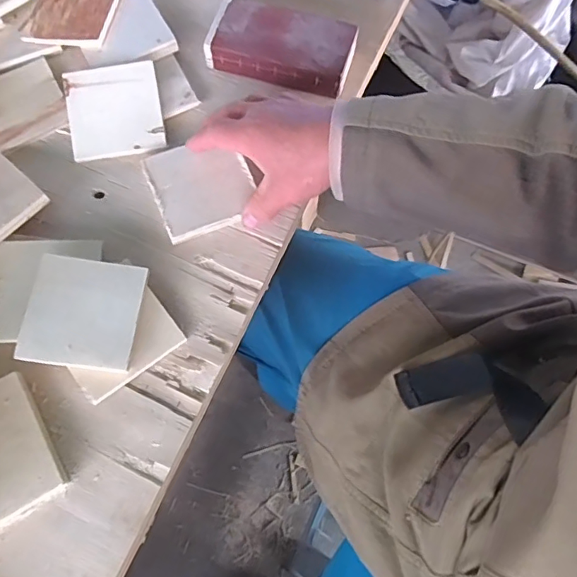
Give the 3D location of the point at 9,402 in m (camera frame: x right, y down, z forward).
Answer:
(-0.232, 0.095, 0.405)

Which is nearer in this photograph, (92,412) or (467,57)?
(92,412)

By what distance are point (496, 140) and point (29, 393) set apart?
0.415 m

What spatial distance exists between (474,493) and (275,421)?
714 mm

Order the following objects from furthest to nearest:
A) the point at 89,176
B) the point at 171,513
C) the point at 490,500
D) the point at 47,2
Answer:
the point at 171,513, the point at 47,2, the point at 89,176, the point at 490,500

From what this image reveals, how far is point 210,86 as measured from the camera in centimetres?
53.4

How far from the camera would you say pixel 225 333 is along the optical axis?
0.441 m

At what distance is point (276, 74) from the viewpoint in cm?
52.0

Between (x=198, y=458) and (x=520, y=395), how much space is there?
30.74 inches

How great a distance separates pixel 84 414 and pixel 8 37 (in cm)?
42.0

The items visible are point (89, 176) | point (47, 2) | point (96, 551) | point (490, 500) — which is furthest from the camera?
point (47, 2)

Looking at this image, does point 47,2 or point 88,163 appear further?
point 47,2

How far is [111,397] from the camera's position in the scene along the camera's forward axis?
0.415 metres

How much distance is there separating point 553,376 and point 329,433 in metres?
0.198

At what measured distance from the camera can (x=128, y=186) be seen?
0.492m

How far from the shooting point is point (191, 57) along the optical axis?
54.8 centimetres

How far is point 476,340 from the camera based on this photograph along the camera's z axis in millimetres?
428

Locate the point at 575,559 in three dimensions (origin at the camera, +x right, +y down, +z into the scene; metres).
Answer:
(0.123, 0.116, 0.217)

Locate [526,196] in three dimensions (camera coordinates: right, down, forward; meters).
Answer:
(0.168, -0.065, 0.363)

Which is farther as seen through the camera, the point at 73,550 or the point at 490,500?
the point at 73,550

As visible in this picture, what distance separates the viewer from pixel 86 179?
0.494 metres

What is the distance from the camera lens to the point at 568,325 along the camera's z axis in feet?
1.351

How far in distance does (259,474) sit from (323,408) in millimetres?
578
